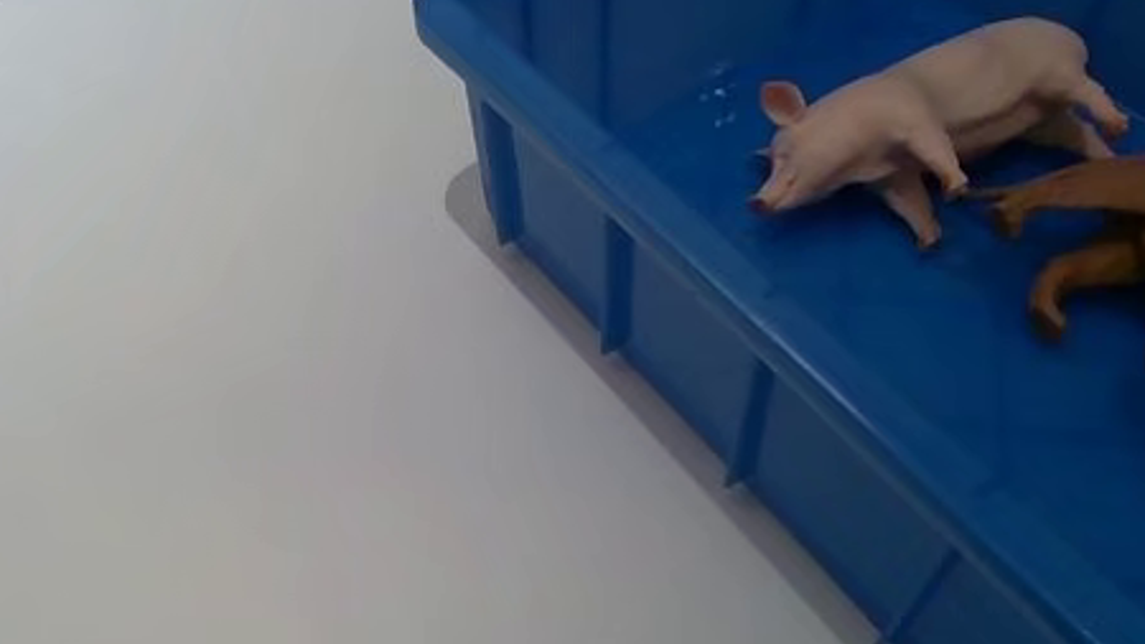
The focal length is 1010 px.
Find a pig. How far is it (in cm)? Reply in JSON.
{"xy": [1006, 82], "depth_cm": 24.7}
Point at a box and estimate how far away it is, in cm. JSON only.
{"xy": [973, 472], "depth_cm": 14.6}
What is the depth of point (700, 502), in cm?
22.9
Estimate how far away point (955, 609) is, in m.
0.174
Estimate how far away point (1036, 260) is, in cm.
24.8
